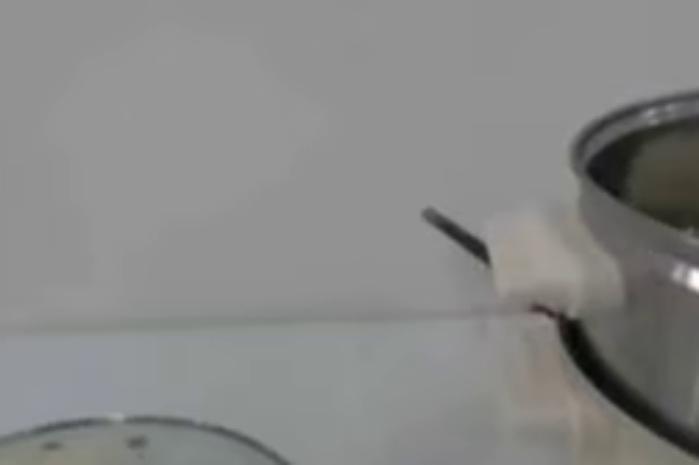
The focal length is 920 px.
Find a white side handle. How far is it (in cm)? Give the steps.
Position in the image: (558, 271)
Edges: (495, 274), (604, 252)
Span in pixels = sqrt((604 - 495)**2 + (274 - 252)**2) = 111 px
Physical span ~ 4.0 cm
Distance = focal length * physical span / span in pixels = 920 * 4.0 / 111 = 33.2 cm
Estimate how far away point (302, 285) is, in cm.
71.9
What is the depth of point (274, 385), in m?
0.649
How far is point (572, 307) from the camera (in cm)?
32.6
